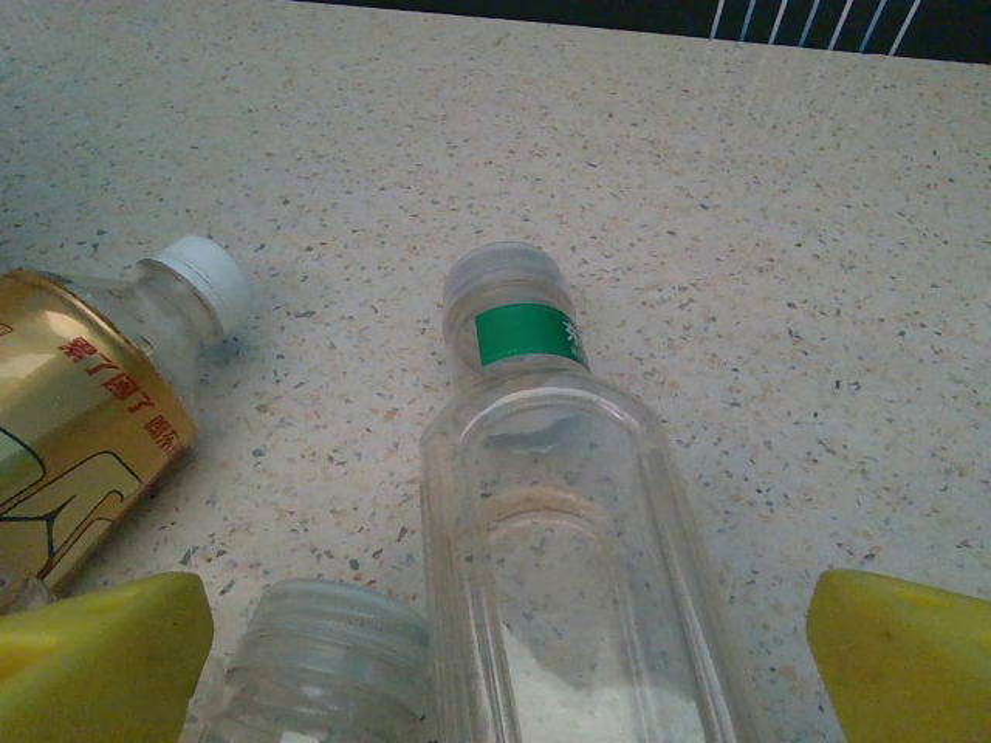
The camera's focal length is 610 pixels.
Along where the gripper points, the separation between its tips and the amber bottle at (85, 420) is 5.3 centimeters.
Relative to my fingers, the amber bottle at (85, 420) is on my left.
